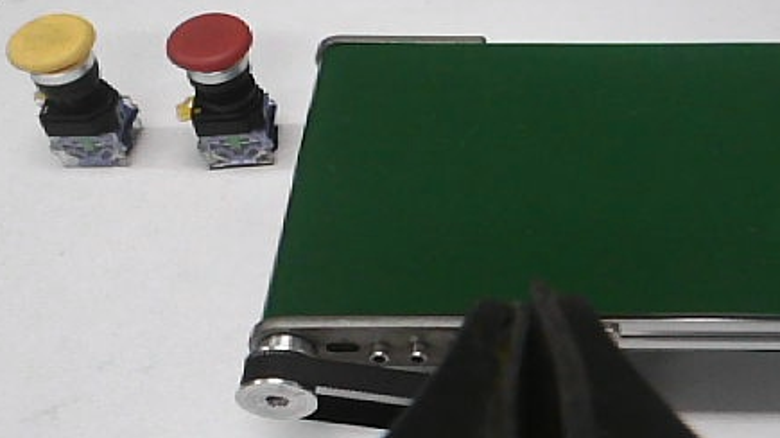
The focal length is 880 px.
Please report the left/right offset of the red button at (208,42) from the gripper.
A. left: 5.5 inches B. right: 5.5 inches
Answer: A
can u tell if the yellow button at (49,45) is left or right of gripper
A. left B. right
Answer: A
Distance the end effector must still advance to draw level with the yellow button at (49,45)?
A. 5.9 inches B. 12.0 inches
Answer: B
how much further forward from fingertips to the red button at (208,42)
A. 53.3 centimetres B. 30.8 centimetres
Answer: B
